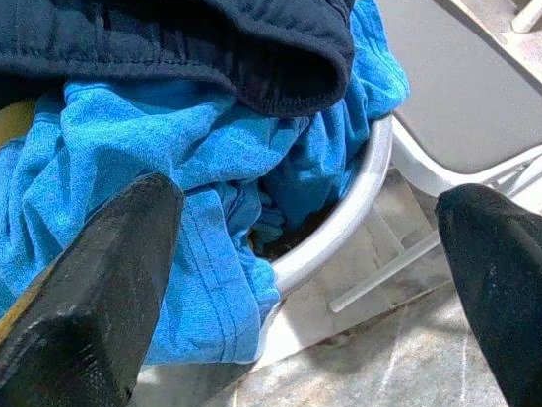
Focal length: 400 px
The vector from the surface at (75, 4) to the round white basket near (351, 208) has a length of 15 centimeters.
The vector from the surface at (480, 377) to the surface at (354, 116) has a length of 79 centimeters.
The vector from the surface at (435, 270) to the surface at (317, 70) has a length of 84 centimeters.
